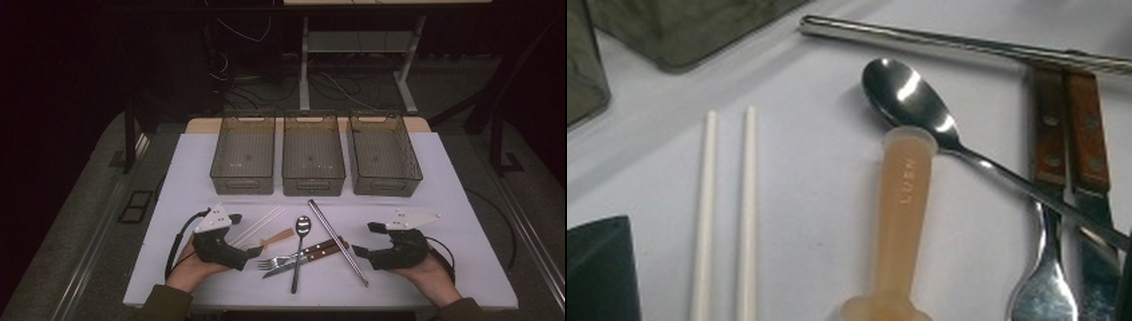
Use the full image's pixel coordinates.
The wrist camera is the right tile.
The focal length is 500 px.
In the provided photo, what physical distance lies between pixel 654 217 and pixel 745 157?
0.042 m

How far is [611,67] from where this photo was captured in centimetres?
22.0

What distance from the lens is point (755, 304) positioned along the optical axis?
14.8 cm

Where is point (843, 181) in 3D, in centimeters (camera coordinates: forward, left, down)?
(19.1, 0.2, 0.8)

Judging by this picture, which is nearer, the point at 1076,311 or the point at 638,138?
the point at 1076,311

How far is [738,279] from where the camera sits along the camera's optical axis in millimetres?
153

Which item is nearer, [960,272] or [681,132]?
[960,272]

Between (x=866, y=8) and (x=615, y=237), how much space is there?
0.779 feet

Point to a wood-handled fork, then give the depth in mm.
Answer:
[1041, 315], 156 mm

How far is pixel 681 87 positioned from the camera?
0.217 meters

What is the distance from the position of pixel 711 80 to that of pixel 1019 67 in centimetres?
15.7

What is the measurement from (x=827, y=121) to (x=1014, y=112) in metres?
0.090

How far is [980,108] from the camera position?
0.236 m

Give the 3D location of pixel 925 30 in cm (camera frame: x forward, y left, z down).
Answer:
(28.1, -4.2, -7.1)

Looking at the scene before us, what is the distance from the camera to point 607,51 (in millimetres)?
228

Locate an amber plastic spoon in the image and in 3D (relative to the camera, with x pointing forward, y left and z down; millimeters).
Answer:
[900, 226], at (161, -16, 22)

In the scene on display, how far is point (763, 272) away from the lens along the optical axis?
15.7 centimetres

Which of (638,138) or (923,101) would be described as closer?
(638,138)

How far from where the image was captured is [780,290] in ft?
0.504
